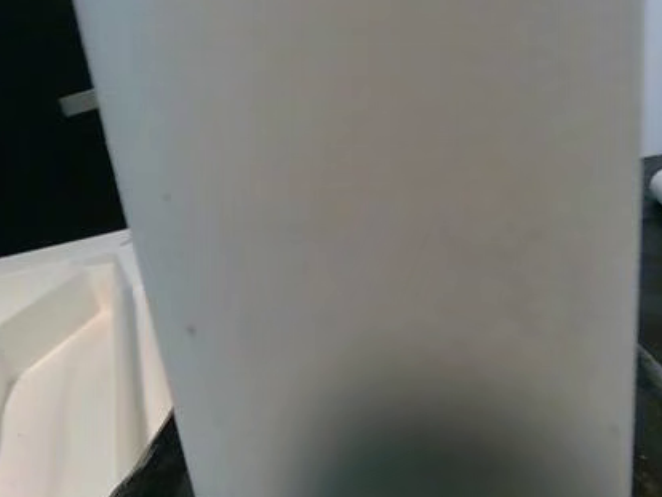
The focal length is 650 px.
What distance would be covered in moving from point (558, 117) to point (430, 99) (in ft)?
0.034

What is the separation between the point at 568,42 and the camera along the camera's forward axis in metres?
0.048

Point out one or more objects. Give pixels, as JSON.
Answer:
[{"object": "leg", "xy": [384, 293]}]

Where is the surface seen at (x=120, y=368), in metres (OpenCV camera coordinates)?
(-0.098, 0.056, 0.302)

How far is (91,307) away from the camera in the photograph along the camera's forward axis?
38.8 cm

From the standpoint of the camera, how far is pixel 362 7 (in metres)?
0.045

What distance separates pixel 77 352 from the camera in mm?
338

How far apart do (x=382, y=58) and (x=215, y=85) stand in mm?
12

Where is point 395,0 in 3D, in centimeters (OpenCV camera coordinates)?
(0.4, -1.7, 4.5)

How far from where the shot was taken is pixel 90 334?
35.4 centimetres

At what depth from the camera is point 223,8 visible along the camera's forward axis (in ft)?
0.149

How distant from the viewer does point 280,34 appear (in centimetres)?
4.6

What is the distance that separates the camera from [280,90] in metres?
0.047
